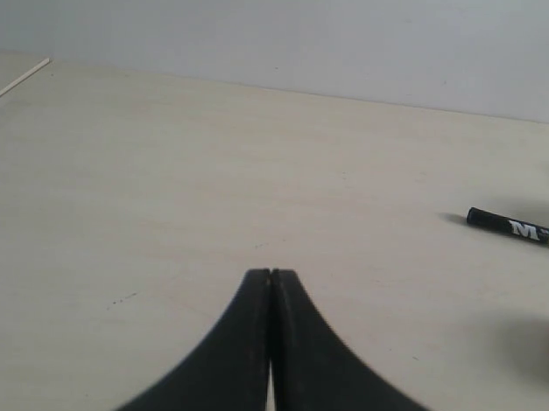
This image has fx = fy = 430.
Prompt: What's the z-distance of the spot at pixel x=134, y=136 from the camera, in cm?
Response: 50.4 cm

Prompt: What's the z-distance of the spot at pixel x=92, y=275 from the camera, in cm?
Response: 33.8 cm

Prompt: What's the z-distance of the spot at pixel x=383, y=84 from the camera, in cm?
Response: 64.6 cm

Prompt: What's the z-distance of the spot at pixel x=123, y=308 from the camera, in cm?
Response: 31.8 cm

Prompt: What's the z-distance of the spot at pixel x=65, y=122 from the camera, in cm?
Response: 51.0 cm

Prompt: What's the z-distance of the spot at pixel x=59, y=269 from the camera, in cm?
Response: 33.9 cm

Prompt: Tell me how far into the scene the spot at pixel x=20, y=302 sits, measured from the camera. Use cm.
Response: 31.3 cm

